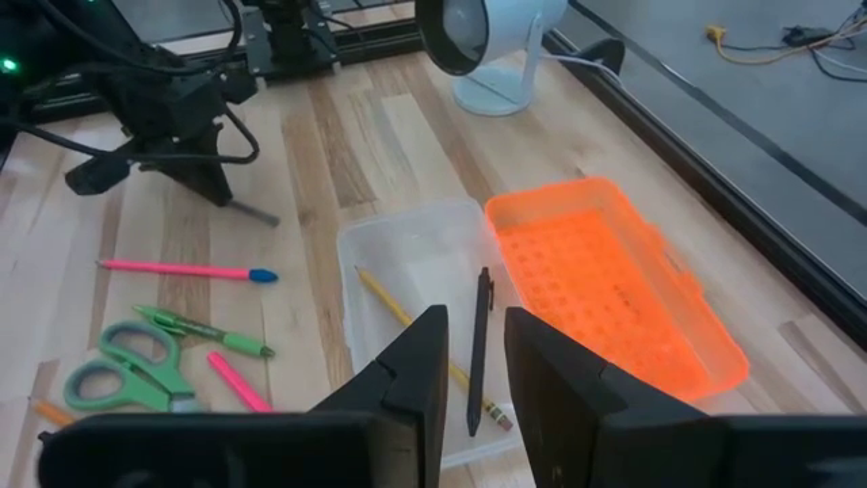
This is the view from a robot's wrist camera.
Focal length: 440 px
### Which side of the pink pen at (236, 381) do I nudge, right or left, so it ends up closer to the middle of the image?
left

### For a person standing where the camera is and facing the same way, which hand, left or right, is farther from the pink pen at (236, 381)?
right

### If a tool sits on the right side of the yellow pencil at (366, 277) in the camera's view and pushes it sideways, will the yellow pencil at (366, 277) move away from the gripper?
yes

